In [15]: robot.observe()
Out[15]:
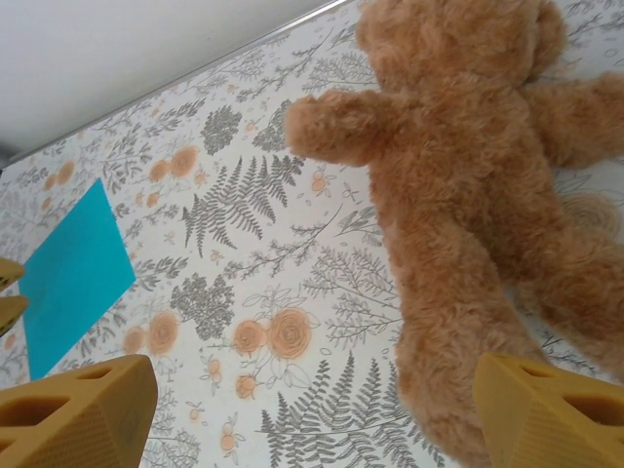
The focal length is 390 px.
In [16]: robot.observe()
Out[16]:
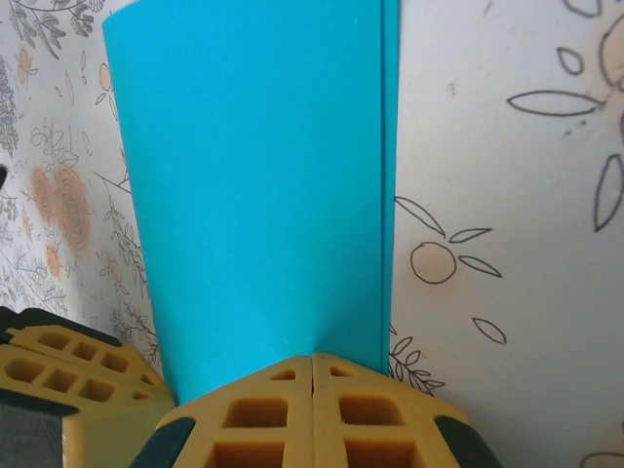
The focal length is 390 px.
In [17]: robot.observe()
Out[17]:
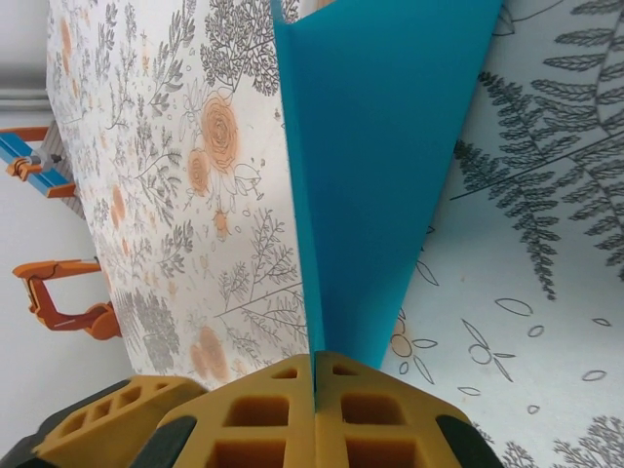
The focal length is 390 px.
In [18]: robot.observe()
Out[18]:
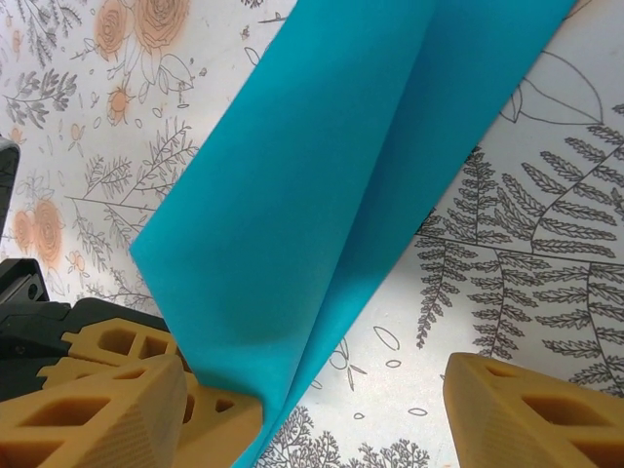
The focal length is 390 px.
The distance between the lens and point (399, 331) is 11.7 centimetres.
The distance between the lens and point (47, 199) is 25.1 centimetres.
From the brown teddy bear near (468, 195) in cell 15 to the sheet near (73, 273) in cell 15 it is 48.8 centimetres.
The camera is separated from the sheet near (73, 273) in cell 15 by 48.6 centimetres.
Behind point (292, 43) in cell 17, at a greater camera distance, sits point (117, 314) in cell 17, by 43.9 centimetres.
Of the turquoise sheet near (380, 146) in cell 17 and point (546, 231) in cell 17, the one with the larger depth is the turquoise sheet near (380, 146) in cell 17.
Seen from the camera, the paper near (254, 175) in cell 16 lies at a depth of 9.0 centimetres.
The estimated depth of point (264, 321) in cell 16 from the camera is 10.1 centimetres.
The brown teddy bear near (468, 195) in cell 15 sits 19.3 centimetres from the camera.
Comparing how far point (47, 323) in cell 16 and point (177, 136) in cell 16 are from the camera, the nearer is point (177, 136) in cell 16.
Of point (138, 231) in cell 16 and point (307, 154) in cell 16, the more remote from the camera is point (138, 231) in cell 16.
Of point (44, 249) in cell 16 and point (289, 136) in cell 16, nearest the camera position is point (289, 136) in cell 16.
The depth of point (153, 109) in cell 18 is 17.8 centimetres.
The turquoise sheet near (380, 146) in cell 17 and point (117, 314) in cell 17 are 57.3 centimetres apart.
